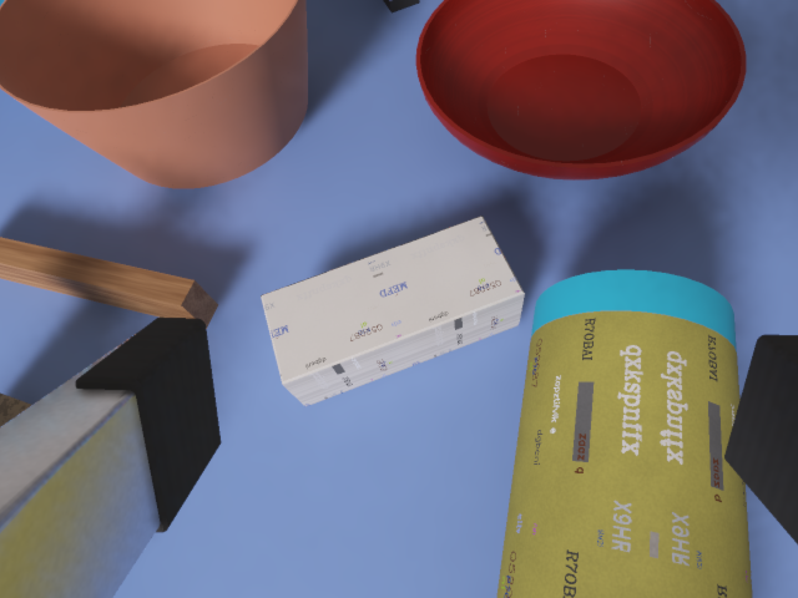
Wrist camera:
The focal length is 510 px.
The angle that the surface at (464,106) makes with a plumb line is 57°.
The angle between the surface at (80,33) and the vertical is 15°.
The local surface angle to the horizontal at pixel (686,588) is 13°.
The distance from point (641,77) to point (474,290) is 17.5cm.
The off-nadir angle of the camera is 29°.
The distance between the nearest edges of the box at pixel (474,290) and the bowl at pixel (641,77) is 2.7cm.
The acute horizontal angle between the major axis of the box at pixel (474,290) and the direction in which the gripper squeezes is 22°.
